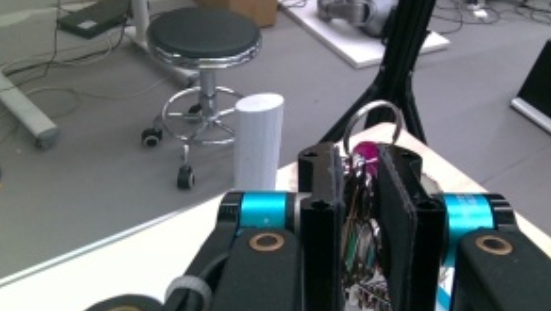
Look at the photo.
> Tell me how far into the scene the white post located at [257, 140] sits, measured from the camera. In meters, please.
0.173 meters
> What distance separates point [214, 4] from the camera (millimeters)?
2217 millimeters
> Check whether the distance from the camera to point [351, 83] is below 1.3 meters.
no
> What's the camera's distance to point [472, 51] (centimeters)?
231.2 centimeters
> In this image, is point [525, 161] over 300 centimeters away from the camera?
no
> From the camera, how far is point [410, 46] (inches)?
48.9 inches
